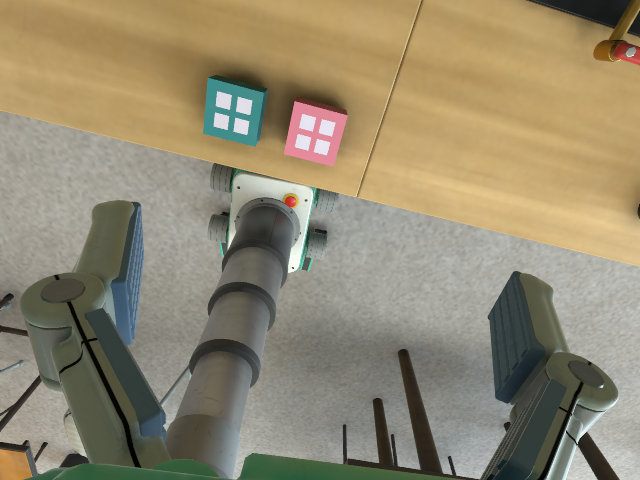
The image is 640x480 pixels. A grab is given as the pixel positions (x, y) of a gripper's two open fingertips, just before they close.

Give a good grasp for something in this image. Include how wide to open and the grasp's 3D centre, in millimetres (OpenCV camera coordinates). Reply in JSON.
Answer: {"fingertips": [[282, 121], [348, 138]], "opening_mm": 87, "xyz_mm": [-6, -140, 454]}

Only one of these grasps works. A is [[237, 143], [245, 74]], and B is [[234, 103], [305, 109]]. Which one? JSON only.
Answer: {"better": "A", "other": "finger_hits_object"}

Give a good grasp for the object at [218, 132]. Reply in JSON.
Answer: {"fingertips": [[203, 100], [272, 118]]}

